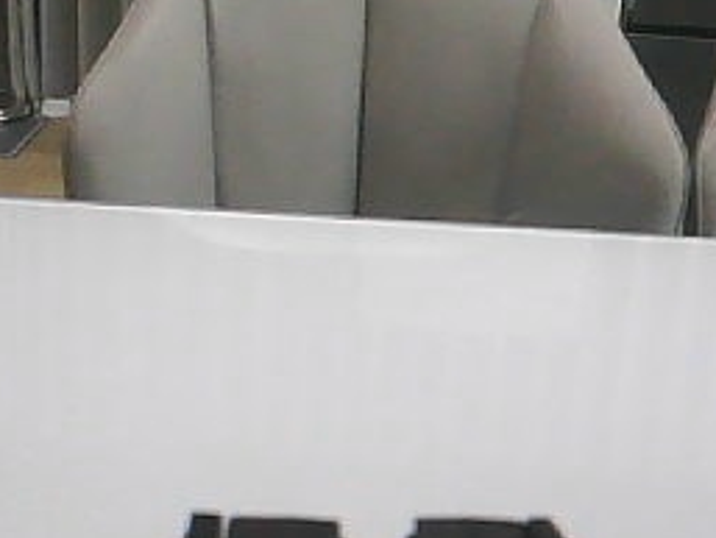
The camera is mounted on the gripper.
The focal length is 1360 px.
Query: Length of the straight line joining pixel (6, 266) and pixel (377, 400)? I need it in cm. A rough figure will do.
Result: 24 centimeters
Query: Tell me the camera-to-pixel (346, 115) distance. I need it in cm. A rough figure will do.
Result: 115 centimeters
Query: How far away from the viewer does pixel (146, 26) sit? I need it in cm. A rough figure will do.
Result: 106 centimeters
